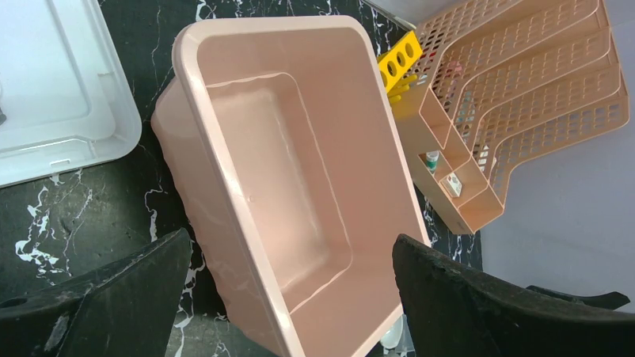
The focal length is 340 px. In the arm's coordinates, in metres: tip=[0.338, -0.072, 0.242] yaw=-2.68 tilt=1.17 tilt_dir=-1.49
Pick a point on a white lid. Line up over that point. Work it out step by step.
White lid: pixel (42, 65)
Spot straight below the gripper: (133, 240)
Gap right in the picture ≈ -0.084 m
Gap up in the picture ≈ 0.143 m
Picture right, in the arm's axes = (cos(yaw), sin(yaw)) = (cos(-2.68), sin(-2.68)) = (-0.895, -0.445)
Picture up, in the arm's axes = (-sin(yaw), cos(yaw)) = (0.445, -0.895)
Move = gap right * picture right + gap up * picture up = -0.084 * (-0.895, -0.445) + 0.143 * (0.445, -0.895) = (0.139, -0.091) m
Goal = tip + move = (0.338, -0.072) + (0.139, -0.091) = (0.477, -0.163) m
Length of the move = sqrt(0.139^2 + (-0.091)^2) = 0.166 m
Lined up before moving (within 0.02 m)? 0.166 >= 0.02, so no
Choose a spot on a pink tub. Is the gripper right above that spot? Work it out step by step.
Pink tub: pixel (273, 120)
Spot straight below the gripper: (133, 240)
Gap right in the picture ≈ 0.156 m
Gap up in the picture ≈ 0.154 m
Picture right, in the arm's axes = (cos(yaw), sin(yaw)) = (cos(-2.68), sin(-2.68)) = (-0.895, -0.445)
Picture up, in the arm's axes = (-sin(yaw), cos(yaw)) = (0.445, -0.895)
Move = gap right * picture right + gap up * picture up = 0.156 * (-0.895, -0.445) + 0.154 * (0.445, -0.895) = (-0.071, -0.207) m
Goal = tip + move = (0.338, -0.072) + (-0.071, -0.207) = (0.267, -0.279) m
Length of the move = sqrt((-0.071)^2 + (-0.207)^2) = 0.219 m
Lined up (within 0.02 m)? 0.219 >= 0.02, so no
